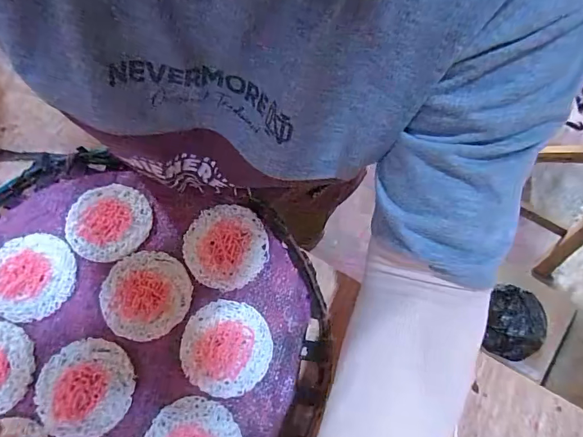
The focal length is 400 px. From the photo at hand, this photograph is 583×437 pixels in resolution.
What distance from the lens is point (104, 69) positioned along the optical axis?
25.3cm

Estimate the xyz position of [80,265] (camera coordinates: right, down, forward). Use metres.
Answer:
(-0.201, 0.045, 0.382)

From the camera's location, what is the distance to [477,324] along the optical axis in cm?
26.4

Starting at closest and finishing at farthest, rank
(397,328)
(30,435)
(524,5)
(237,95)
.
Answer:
(524,5) → (397,328) → (237,95) → (30,435)

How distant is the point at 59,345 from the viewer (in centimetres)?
36.1

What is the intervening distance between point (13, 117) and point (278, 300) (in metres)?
0.355

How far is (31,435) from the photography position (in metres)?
0.332

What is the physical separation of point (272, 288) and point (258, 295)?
0.014 metres

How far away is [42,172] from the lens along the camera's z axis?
40.4cm

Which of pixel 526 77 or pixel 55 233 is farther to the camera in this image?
pixel 55 233

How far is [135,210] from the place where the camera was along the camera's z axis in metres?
0.400

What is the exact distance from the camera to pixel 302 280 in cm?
37.5

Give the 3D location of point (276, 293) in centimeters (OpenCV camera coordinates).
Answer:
(-1.4, 7.1, 37.8)

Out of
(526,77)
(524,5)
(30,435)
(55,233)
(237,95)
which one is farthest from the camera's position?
(55,233)

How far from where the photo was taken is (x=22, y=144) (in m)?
0.435

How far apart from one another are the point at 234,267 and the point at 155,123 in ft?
0.485

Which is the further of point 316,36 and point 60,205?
point 60,205

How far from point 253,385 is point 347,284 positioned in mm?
125

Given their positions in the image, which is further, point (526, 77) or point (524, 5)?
point (526, 77)

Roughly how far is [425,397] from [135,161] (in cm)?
30.0

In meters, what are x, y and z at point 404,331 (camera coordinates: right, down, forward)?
(0.071, 0.071, 0.252)

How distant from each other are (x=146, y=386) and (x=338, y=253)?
493 mm

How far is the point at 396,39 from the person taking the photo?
0.206 metres
